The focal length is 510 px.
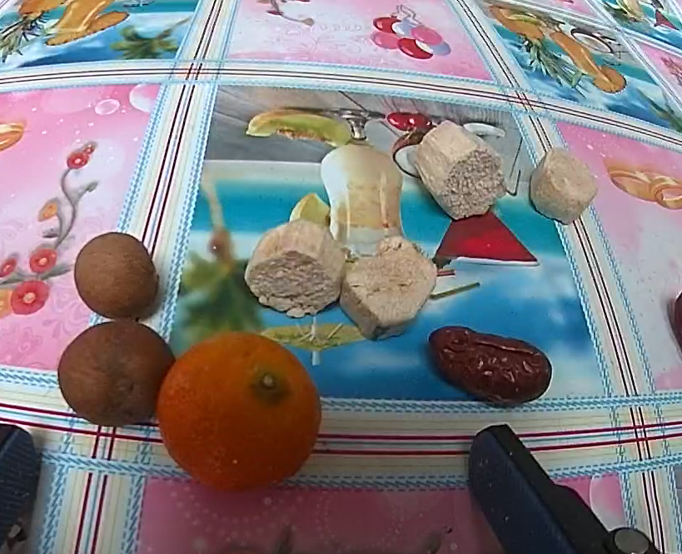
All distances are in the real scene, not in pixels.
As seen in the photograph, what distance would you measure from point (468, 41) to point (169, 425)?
242 mm

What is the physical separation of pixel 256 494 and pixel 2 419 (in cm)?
6.6

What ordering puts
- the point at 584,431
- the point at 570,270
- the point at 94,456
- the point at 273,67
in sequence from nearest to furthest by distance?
the point at 94,456
the point at 584,431
the point at 570,270
the point at 273,67

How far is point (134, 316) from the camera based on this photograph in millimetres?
121

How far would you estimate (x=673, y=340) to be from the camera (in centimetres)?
14.9

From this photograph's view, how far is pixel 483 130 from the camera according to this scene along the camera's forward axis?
0.642 ft

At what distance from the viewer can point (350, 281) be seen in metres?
0.126

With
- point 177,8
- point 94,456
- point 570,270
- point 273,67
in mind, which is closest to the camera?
point 94,456

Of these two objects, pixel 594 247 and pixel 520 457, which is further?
pixel 594 247

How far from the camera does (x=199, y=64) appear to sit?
19.9 cm

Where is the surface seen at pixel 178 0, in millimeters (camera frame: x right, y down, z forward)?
(-84, -155, 244)

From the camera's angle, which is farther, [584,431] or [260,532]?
[584,431]

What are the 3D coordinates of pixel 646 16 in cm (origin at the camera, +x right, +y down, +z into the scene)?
(29.5, -23.6, 36.9)

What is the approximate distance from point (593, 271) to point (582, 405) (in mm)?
51

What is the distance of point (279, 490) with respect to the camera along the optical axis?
10.6 centimetres

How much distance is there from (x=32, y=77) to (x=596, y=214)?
24.4cm

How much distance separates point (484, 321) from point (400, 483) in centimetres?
5.3

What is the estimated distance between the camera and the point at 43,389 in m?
0.109

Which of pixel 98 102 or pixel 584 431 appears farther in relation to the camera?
pixel 98 102

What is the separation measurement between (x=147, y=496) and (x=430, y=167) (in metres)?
0.121

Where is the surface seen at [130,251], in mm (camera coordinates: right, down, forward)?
(-51, -6, 116)

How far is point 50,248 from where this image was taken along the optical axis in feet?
0.442

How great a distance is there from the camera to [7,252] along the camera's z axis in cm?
13.2
